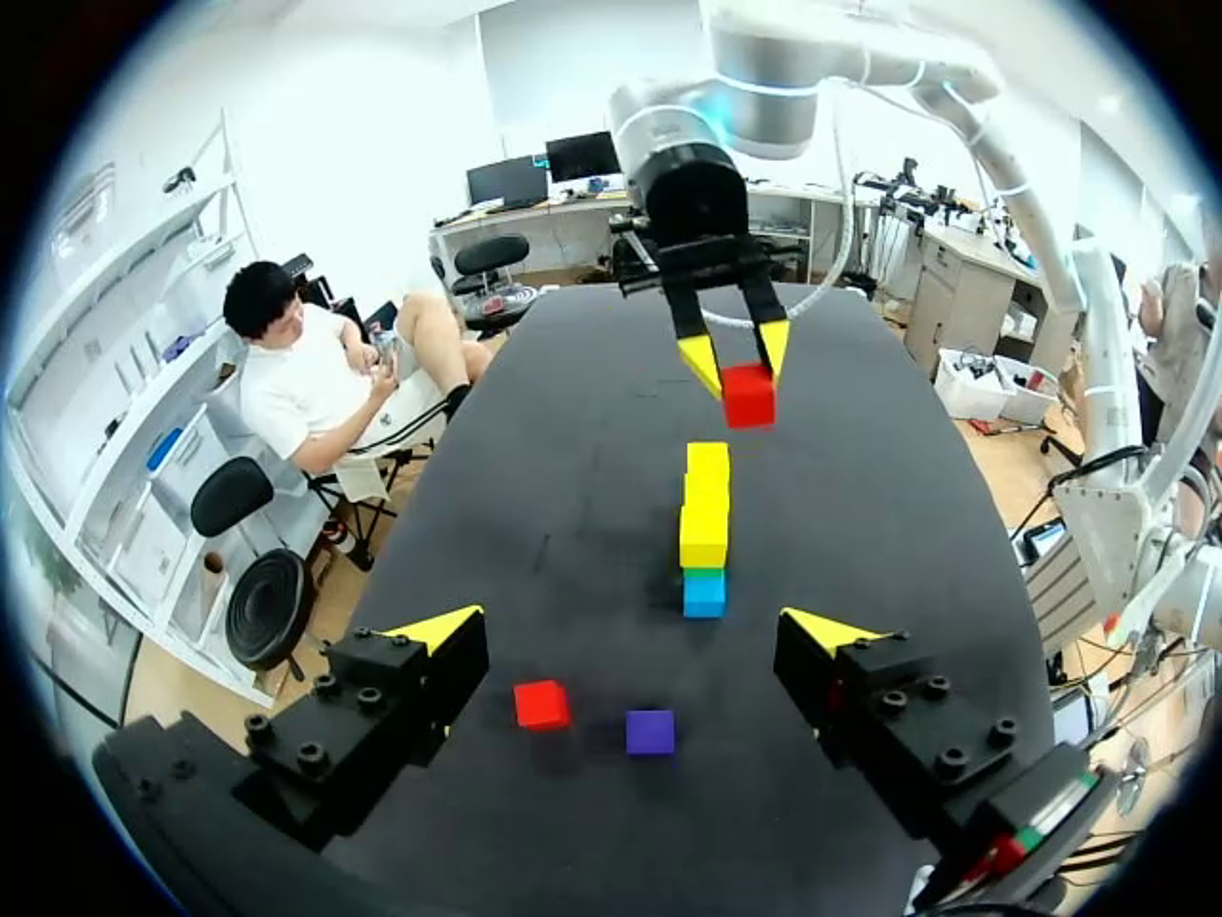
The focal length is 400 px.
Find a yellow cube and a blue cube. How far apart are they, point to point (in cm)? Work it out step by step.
Yellow cube: pixel (701, 524), depth: about 25.4 cm
Blue cube: pixel (701, 583), depth: about 28.4 cm
Difference in the image plane: about 4.9 cm
Depth difference = 28.4 - 25.4 = 3.0 cm
Distance = sqrt(difference in the image plane^2 + depth difference^2) = sqrt(4.9^2 + 3.0^2) = 5.7 cm
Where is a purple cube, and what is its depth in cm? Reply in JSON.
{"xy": [652, 726], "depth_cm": 21.8}
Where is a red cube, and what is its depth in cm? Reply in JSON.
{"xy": [541, 702], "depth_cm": 23.5}
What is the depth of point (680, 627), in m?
0.29
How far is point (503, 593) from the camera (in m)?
0.33
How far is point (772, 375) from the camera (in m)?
0.23
